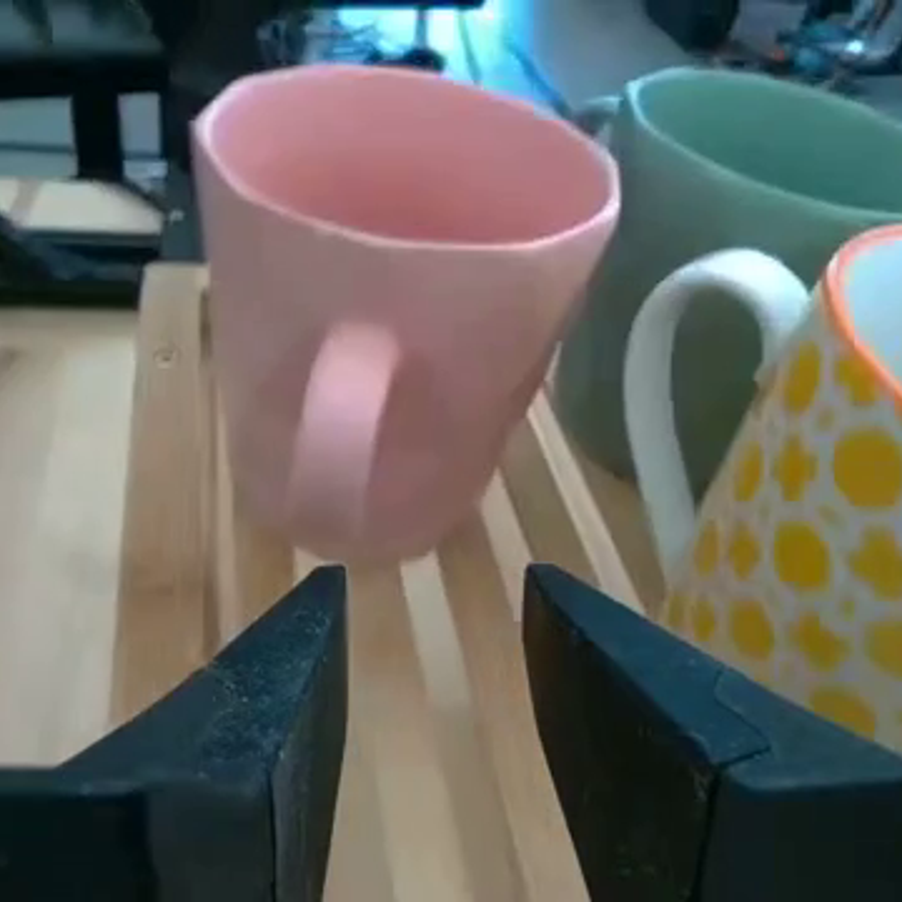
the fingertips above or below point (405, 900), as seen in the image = above
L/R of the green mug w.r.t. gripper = right
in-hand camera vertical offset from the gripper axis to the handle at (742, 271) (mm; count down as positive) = -34
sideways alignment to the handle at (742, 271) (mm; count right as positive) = +61
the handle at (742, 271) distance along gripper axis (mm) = 65
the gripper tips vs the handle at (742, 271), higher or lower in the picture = lower
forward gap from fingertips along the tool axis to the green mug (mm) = 167
